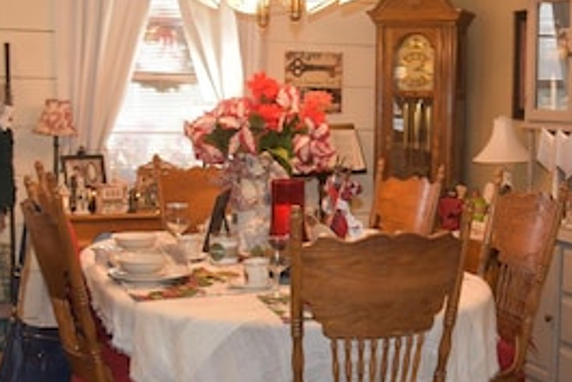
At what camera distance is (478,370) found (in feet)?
9.57

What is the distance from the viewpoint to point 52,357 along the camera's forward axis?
3.74 m

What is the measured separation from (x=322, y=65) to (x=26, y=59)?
1645 mm

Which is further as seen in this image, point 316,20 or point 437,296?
point 316,20

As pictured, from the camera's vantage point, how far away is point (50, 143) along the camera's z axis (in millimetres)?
5544

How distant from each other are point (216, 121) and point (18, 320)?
44.3 inches

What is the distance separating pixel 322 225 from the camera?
3713 millimetres

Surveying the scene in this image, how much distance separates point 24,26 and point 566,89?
2.89 metres

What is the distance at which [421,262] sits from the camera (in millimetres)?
2571

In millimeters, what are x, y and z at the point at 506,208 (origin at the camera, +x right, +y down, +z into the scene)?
(793, 62, 3522)

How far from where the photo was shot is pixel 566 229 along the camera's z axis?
13.5ft

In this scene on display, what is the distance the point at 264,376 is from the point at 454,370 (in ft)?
1.84

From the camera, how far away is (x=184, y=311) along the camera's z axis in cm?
282

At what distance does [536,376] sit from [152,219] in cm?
216

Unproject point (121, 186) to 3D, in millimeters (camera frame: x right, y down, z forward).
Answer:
(-851, -21, 5382)

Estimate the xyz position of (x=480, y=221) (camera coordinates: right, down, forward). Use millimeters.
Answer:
(1018, 158, 5140)

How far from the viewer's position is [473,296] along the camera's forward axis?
9.87 feet

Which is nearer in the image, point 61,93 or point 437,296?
point 437,296

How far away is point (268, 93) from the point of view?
3.30 metres

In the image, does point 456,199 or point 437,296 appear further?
point 456,199

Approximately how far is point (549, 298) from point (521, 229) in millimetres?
921
